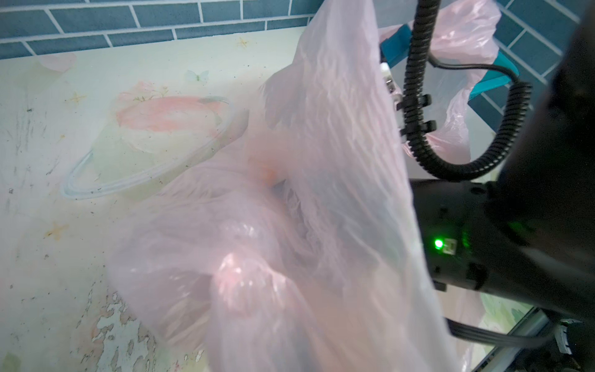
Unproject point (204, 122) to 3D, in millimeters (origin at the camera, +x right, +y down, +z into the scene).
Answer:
(-150, -127, 363)

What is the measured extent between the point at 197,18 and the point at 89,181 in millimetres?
393

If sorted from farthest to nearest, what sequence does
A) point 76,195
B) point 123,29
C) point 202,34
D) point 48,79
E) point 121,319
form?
1. point 202,34
2. point 123,29
3. point 48,79
4. point 76,195
5. point 121,319

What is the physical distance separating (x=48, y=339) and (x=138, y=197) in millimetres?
164

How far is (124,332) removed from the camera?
231mm

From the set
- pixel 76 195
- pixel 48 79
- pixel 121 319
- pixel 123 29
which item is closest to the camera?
pixel 121 319

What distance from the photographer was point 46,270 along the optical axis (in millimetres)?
241

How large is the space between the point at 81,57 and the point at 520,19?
2.870 feet

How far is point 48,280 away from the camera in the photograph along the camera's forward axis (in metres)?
0.24

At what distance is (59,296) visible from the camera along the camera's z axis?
0.23 metres

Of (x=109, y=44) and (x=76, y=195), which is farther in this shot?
(x=109, y=44)

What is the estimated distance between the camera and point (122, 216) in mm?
279

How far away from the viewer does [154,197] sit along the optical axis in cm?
28.5

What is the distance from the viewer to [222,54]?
17.38 inches

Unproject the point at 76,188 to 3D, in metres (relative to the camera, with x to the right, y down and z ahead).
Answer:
(-0.291, -0.017, 0.283)

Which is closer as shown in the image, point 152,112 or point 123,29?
point 152,112

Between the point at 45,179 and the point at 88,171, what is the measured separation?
0.05 m

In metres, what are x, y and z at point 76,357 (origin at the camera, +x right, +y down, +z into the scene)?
(-0.224, 0.152, 0.216)

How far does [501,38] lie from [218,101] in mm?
646

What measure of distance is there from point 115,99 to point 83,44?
0.17m

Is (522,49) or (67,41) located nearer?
(67,41)

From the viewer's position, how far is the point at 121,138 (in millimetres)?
324

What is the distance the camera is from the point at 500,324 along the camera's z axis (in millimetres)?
303
